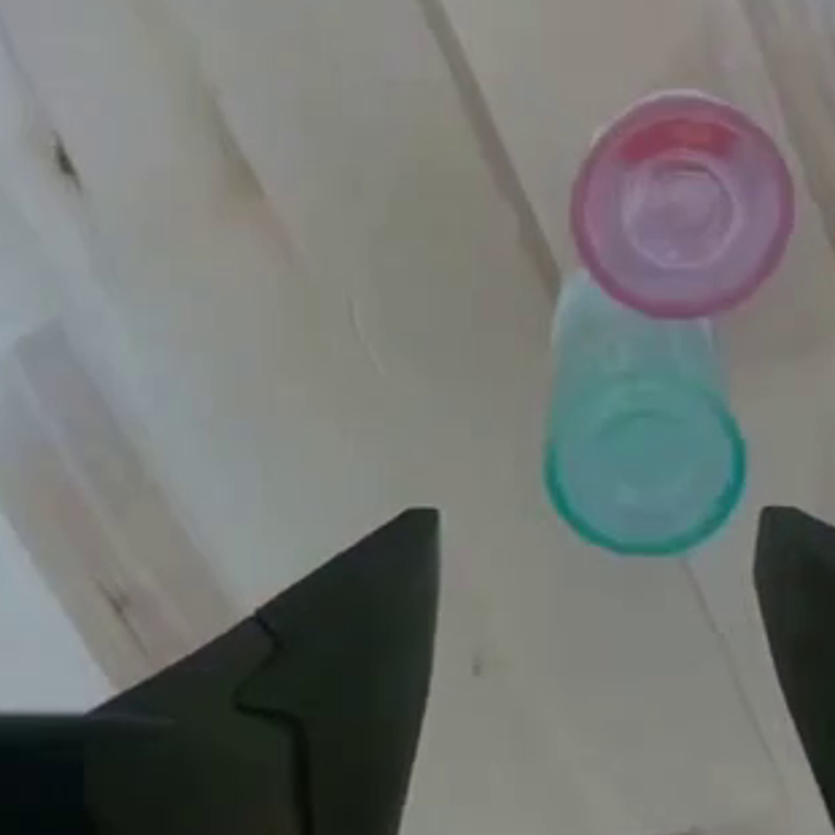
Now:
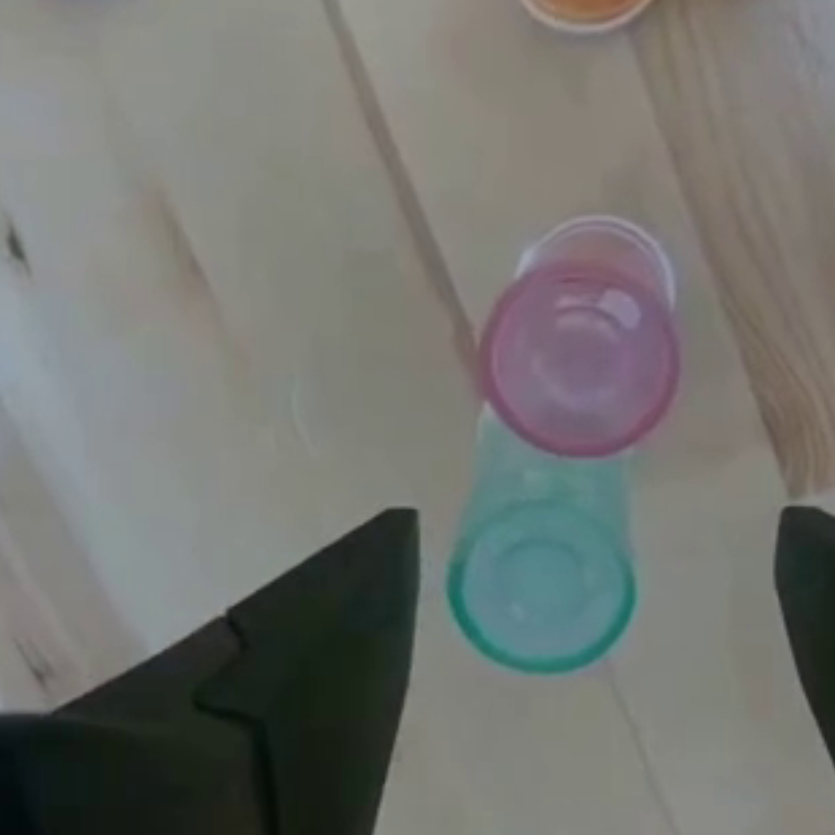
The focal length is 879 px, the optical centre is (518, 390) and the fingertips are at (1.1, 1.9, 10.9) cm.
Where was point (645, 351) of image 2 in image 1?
[750, 198]
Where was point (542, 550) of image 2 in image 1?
[644, 422]
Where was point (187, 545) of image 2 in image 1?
[259, 472]
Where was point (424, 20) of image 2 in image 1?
out of view
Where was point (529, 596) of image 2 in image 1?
[633, 471]
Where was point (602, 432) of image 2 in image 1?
[709, 287]
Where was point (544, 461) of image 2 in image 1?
[641, 332]
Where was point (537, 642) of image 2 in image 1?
[642, 521]
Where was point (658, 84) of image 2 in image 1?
out of view
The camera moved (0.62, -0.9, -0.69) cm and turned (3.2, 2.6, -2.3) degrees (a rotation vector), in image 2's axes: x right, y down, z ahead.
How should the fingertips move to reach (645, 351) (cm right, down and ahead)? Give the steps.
In image 1: (750, 198)
Lens distortion: small
Corrected for the turn = (750, 198) rotated by (-3.2, -2.6, 2.3) degrees = (712, 259)
Shift in y = 259 - 351 = -92 px
Pixels from centre = 259 - 390 = -131 px
Depth = (focal length · move down - pixels from centre · move ahead) / shift = (879 · (-0.9) - (-131) · (-0.69)) / (-92) = (-791.1 - 90.39) / (-92) = -881.49 / (-92) = 9.6 cm
Right of the camera = (x - centre x) · depth / focal length = (645 - 518) · 9.6 / 879 = 1.4 cm
Down from the camera = (y - centre y) · depth / focal length = (351 - 390) · 9.6 / 879 = -0.4 cm
Offset = (right, down, depth) - fingertips = (1.4, -0.4, 9.6) - (1.1, 1.9, 10.9) = (0.3, -2.3, -1.3) cm
Is that point where the fingertips would close? no
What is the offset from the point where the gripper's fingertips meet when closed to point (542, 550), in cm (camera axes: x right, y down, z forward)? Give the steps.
In image 1: (644, 422)
Lens distortion: small
Corrected for the turn = (644, 422) rotated by (-3.2, -2.6, 2.3) degrees = (602, 475)
Shift in y = 475 - 550 = -75 px
Pixels from centre = 475 - 390 = 85 px
Depth = (focal length · move down - pixels from centre · move ahead) / shift = (879 · (-0.9) - 85 · (-0.69)) / (-75) = (-791.1 - (-58.65)) / (-75) = -732.45 / (-75) = 9.8 cm
Right of the camera = (x - centre x) · depth / focal length = (542 - 518) · 9.8 / 879 = 0.3 cm
Down from the camera = (y - centre y) · depth / focal length = (550 - 390) · 9.8 / 879 = 1.8 cm
Offset = (right, down, depth) - fingertips = (0.3, 1.8, 9.8) - (1.1, 1.9, 10.9) = (-0.8, -0.1, -1.1) cm
Is that point where the fingertips would close? yes
